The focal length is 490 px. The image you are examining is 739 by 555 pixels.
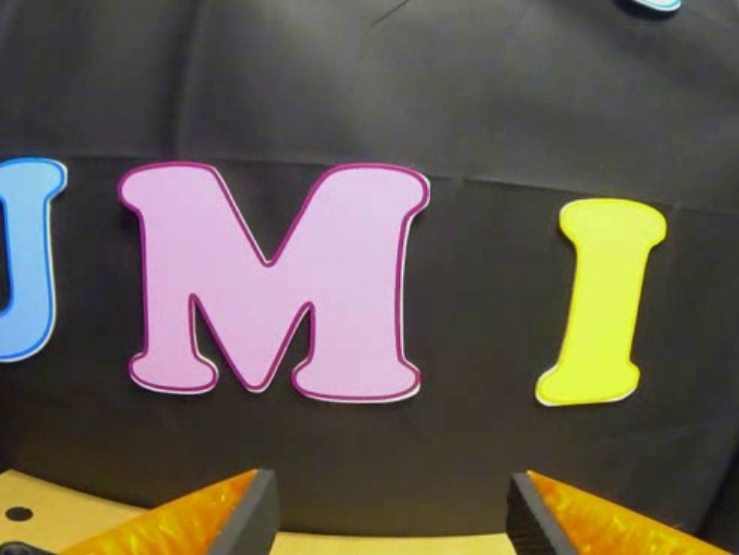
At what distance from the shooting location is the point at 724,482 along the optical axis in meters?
0.64

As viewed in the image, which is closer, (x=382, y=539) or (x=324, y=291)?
(x=324, y=291)

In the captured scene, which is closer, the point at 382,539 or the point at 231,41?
the point at 231,41

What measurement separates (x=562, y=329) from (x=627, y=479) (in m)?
0.34

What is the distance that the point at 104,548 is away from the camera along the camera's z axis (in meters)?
0.08

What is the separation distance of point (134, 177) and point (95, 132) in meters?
0.09

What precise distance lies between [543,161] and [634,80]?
0.21 m

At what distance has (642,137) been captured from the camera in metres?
0.53

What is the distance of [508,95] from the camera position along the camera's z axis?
20.37 inches

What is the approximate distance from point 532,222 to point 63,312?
1.953ft

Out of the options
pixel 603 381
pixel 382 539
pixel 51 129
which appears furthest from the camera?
pixel 382 539

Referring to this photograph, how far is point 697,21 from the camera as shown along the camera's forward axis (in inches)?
20.43

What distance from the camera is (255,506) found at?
0.12 m

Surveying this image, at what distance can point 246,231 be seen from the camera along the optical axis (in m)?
0.52

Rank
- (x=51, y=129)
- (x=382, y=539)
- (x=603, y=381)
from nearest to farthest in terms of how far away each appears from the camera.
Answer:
1. (x=51, y=129)
2. (x=603, y=381)
3. (x=382, y=539)

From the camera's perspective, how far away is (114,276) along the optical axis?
0.51 metres

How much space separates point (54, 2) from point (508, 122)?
2.151ft

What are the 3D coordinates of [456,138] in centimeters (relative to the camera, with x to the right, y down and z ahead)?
(9.9, -18.0, 52.0)

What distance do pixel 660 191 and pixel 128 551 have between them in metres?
0.67

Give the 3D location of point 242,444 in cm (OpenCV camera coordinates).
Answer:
(-16.6, 24.6, 57.1)

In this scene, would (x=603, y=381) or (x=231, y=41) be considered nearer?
(x=231, y=41)

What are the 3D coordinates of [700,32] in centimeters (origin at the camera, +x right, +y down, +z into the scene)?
(51.9, -43.6, 52.1)

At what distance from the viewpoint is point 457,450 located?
58.8cm
